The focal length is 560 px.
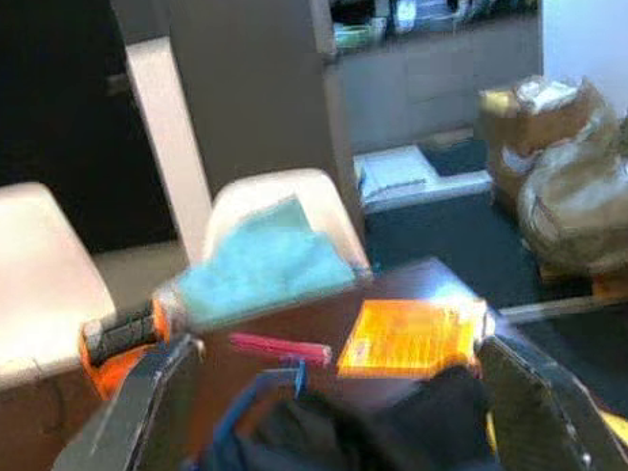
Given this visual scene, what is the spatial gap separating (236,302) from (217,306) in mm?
29

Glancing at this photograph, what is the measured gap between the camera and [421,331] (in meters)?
0.565

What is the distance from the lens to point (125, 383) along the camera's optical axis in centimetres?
8.6

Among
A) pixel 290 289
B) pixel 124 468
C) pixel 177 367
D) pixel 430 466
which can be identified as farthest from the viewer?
pixel 290 289

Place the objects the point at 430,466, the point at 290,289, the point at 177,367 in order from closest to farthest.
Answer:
the point at 177,367 → the point at 430,466 → the point at 290,289

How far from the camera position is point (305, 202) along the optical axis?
1.051 meters

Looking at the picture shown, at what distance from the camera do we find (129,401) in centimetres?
8.2

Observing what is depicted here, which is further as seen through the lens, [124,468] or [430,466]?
[430,466]

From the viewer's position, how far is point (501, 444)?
10.0 centimetres

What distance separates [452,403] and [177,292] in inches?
21.94

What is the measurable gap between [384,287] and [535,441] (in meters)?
0.595

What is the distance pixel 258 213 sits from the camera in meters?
1.070

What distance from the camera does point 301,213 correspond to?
1.045 metres

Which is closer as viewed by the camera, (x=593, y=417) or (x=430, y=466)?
(x=593, y=417)

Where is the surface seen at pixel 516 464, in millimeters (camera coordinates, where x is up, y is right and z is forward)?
(-39, 34, 93)

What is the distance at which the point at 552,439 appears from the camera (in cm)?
8.3

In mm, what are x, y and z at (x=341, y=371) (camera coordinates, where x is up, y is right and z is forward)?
(-133, 26, 542)

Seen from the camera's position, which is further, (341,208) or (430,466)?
(341,208)

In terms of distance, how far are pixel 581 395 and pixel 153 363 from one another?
0.067 m

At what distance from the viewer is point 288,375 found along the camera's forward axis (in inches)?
21.76

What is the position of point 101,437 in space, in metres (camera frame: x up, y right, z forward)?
(-0.028, -0.030, 0.076)

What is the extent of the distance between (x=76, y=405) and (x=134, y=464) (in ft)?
1.898

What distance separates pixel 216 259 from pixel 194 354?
861 millimetres
